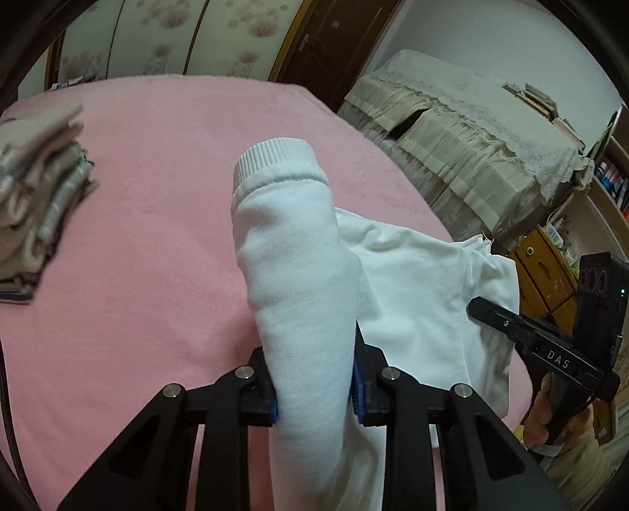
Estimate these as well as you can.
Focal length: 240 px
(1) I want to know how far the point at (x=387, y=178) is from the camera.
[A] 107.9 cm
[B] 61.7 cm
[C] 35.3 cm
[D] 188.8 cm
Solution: [B]
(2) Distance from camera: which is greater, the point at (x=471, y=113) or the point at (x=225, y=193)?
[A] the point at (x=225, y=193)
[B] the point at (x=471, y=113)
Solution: [B]
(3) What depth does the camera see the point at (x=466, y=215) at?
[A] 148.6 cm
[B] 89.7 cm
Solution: [B]
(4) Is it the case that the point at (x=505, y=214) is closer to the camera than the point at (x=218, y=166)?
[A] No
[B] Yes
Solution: [A]
